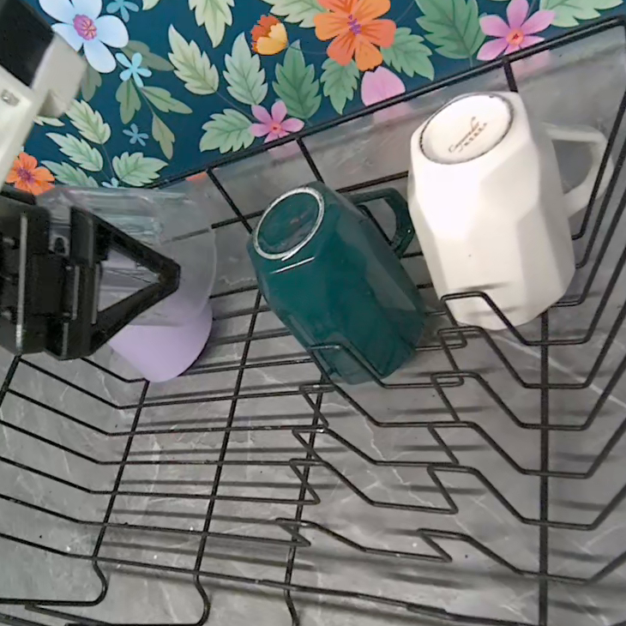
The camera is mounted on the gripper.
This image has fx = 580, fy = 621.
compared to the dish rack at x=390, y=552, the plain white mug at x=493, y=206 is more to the right in this shot.
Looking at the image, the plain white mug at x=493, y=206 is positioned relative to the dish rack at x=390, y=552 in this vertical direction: up.
